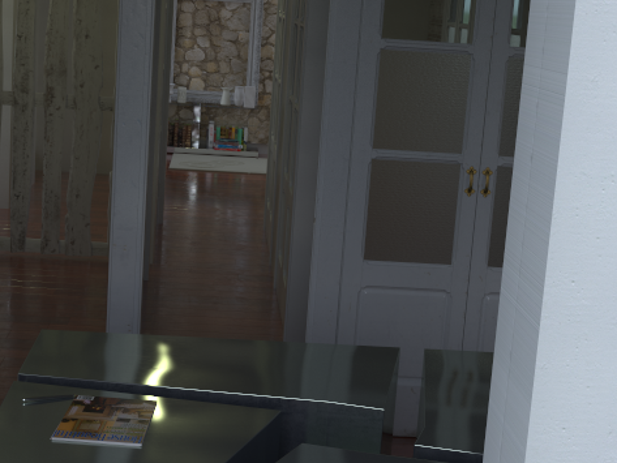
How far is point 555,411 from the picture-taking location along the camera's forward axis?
1728mm

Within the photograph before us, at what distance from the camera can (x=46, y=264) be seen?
7.24 metres

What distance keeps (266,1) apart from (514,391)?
11.4 m

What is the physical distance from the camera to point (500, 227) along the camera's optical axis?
4.66 m

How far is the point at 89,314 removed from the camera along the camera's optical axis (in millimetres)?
6204

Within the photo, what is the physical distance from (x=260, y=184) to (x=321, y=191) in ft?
20.9

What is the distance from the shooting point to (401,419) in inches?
188

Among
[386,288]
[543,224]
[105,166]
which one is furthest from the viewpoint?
[105,166]

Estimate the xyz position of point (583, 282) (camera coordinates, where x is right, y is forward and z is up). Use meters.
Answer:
(0.40, 1.69, -0.07)

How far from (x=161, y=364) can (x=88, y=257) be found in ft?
13.8

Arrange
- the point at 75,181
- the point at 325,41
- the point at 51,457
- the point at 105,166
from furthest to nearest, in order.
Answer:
the point at 105,166 → the point at 75,181 → the point at 325,41 → the point at 51,457

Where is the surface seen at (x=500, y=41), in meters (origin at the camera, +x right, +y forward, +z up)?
(0.74, 4.49, 0.74)

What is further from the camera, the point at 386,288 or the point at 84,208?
the point at 84,208

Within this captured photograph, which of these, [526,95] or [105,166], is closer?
[526,95]

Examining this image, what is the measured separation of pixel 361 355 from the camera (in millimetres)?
3648

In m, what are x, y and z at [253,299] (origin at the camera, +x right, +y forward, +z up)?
(-0.32, 6.77, -0.40)

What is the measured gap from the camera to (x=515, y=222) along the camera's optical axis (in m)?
1.62

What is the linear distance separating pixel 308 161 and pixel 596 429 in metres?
4.07

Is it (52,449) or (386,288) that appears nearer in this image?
(52,449)

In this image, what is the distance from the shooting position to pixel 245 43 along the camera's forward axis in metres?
12.7

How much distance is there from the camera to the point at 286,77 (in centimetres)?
710

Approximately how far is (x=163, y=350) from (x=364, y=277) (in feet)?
4.27

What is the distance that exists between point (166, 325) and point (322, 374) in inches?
111
